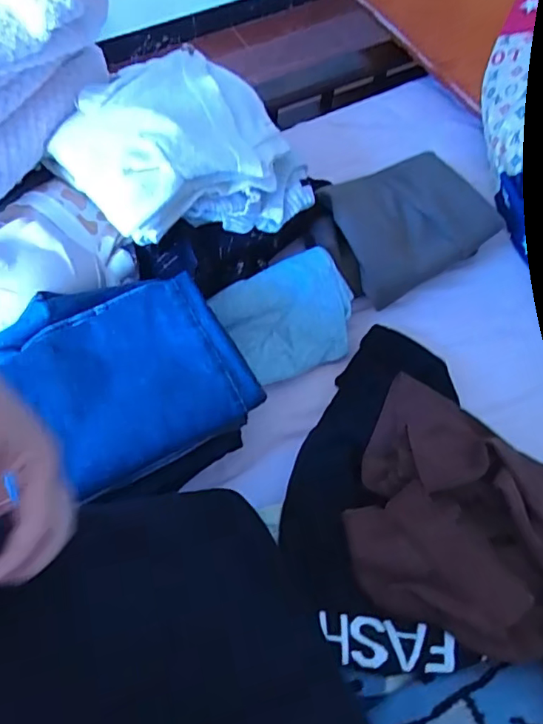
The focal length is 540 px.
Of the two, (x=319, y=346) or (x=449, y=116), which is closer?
(x=319, y=346)

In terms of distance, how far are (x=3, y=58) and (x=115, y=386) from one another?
34.9 cm

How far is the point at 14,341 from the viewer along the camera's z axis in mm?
622

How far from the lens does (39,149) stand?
2.154ft

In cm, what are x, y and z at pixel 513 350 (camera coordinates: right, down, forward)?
(36.4, -1.7, 81.5)

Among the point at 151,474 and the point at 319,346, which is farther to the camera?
the point at 319,346

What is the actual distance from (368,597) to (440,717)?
13.1cm

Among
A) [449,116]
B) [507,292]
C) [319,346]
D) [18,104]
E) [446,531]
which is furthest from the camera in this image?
[449,116]

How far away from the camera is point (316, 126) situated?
100.6cm

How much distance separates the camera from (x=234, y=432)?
0.63 metres

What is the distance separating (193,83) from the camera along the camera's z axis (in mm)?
648

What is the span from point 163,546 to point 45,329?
0.31 m

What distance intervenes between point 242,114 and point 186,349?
31.2 centimetres

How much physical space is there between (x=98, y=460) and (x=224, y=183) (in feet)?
1.17

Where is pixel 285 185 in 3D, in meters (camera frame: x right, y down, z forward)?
(0.019, -0.234, 0.720)

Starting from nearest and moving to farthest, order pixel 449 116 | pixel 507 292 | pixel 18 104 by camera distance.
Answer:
pixel 18 104 < pixel 507 292 < pixel 449 116

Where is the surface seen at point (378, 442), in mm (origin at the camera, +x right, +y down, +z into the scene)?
(126, 95, 638)

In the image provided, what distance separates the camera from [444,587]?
0.54 metres

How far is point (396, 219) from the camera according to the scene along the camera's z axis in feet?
2.73

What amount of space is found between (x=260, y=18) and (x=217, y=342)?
1.79 meters

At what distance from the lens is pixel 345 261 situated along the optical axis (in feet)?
2.66

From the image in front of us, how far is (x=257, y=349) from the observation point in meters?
0.76

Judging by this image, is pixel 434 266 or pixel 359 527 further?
pixel 434 266
